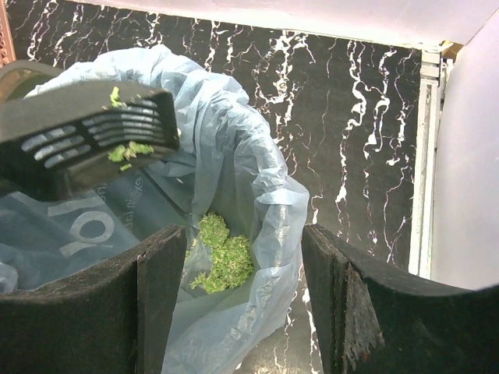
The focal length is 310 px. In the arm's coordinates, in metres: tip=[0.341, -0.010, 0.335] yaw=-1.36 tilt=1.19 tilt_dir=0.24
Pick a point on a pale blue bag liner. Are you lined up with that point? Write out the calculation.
Pale blue bag liner: at (228, 171)
Going straight down, the gripper lands at: (253, 264)
Gap right in the picture ≈ -0.018 m
Gap up in the picture ≈ 0.075 m
Picture right, in the arm's axes = (cos(yaw), sin(yaw)) = (cos(-1.36), sin(-1.36)) = (0.209, -0.978)
Picture up, in the arm's axes = (-sin(yaw), cos(yaw)) = (0.978, 0.209)
Move = gap right * picture right + gap up * picture up = -0.018 * (0.209, -0.978) + 0.075 * (0.978, 0.209) = (0.070, 0.033) m
New position = tip + move = (0.341, -0.010) + (0.070, 0.033) = (0.411, 0.023) m
Length of the move = sqrt(0.070^2 + 0.033^2) = 0.077 m
Lined up (within 0.02 m)? 0.077 >= 0.02, so no
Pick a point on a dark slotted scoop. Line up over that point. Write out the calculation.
Dark slotted scoop: at (52, 128)
Going straight down, the gripper lands at: (253, 264)
Gap right in the picture ≈ -0.102 m
Gap up in the picture ≈ 0.055 m
Picture right, in the arm's axes = (cos(yaw), sin(yaw)) = (cos(-1.36), sin(-1.36)) = (0.209, -0.978)
Picture up, in the arm's axes = (-sin(yaw), cos(yaw)) = (0.978, 0.209)
Move = gap right * picture right + gap up * picture up = -0.102 * (0.209, -0.978) + 0.055 * (0.978, 0.209) = (0.032, 0.111) m
New position = tip + move = (0.341, -0.010) + (0.032, 0.111) = (0.373, 0.101) m
Length of the move = sqrt(0.032^2 + 0.111^2) = 0.116 m
Lined up before moving (within 0.02 m)? 0.116 >= 0.02, so no
